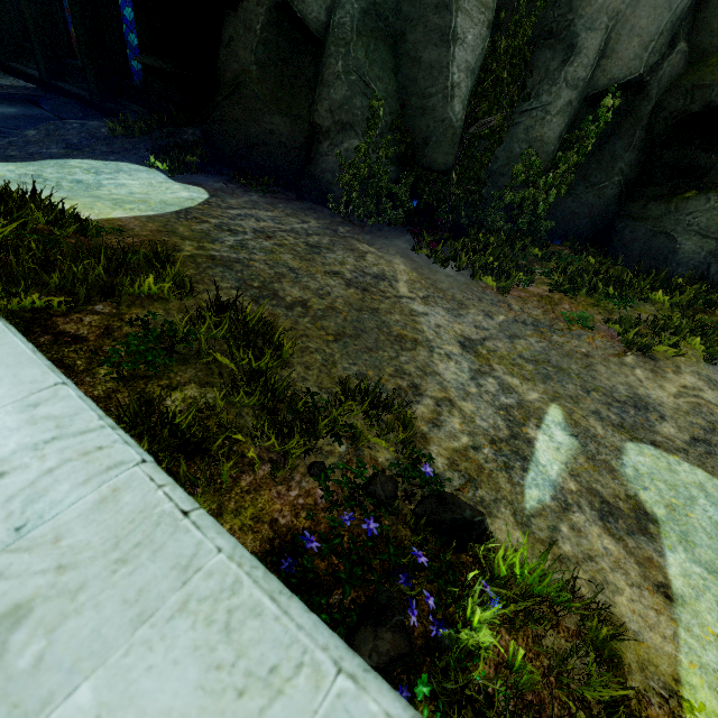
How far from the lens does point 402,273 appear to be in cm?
668

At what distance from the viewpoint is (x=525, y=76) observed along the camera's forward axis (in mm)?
7418

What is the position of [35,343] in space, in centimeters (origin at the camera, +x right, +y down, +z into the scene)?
(-245, -11, 271)

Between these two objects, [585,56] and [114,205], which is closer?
[114,205]

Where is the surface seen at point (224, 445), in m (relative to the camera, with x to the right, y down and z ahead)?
(-0.98, 0.64, 2.62)

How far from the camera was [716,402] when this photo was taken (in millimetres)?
5062

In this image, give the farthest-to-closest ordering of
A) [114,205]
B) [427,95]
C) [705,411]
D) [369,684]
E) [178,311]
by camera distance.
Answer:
[427,95] → [114,205] → [705,411] → [178,311] → [369,684]

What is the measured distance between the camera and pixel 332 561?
87.6 inches

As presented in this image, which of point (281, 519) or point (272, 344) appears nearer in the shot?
point (281, 519)

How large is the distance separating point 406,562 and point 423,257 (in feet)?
20.6

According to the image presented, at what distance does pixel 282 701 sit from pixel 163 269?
4480 mm

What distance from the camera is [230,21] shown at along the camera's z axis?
7117mm

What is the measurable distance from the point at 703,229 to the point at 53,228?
10.8 metres

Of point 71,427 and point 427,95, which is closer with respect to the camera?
point 71,427

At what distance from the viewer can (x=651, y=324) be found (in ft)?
20.3

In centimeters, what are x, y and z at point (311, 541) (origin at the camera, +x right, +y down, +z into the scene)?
(-28, 108, 212)

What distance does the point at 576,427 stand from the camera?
4.17 m

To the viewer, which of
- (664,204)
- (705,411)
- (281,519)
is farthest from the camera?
(664,204)

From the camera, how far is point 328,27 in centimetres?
669

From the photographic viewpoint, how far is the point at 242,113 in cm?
774

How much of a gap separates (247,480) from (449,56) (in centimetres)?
782

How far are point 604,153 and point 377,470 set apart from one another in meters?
9.30

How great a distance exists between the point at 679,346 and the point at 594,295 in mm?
1780
